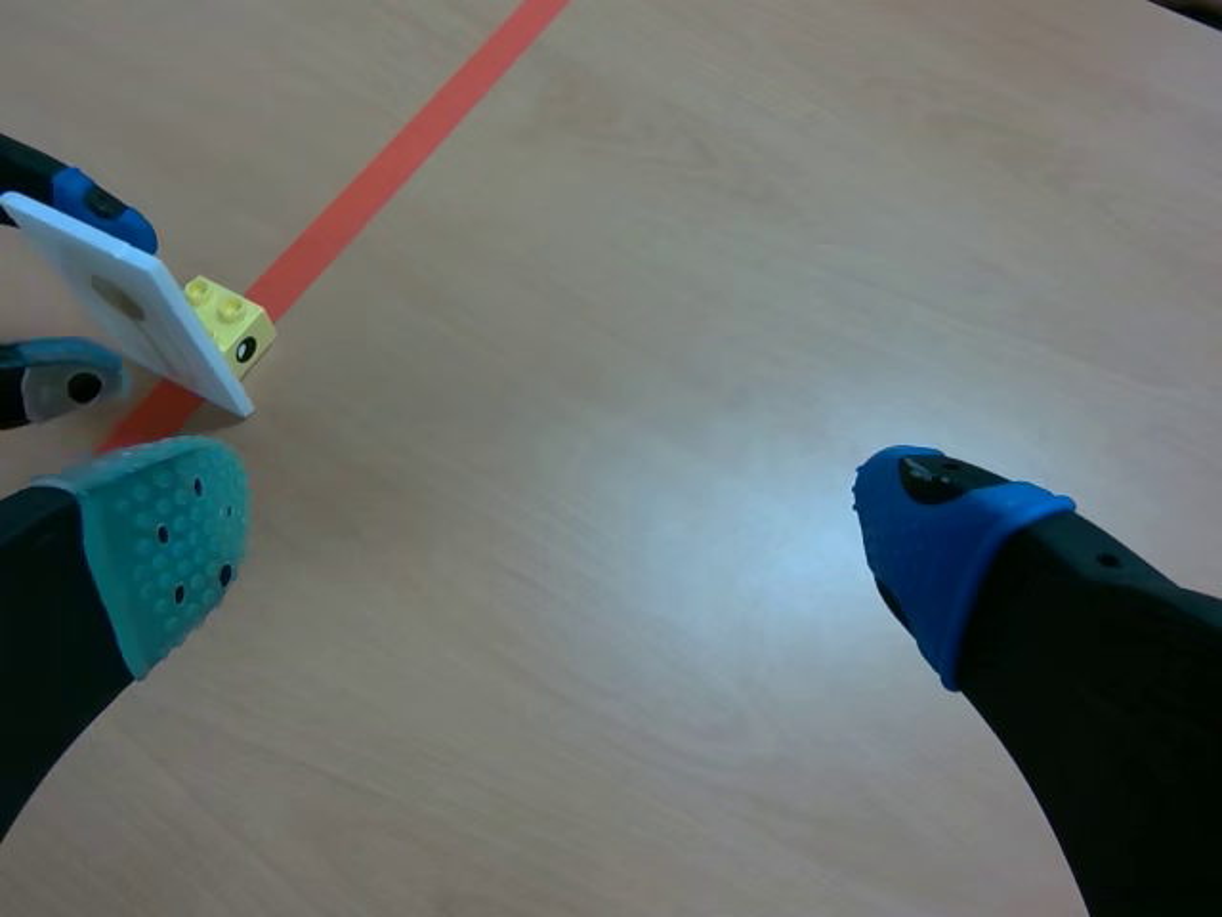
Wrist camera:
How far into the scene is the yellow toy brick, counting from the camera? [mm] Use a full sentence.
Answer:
From the look of it, the yellow toy brick is 291 mm from the camera.
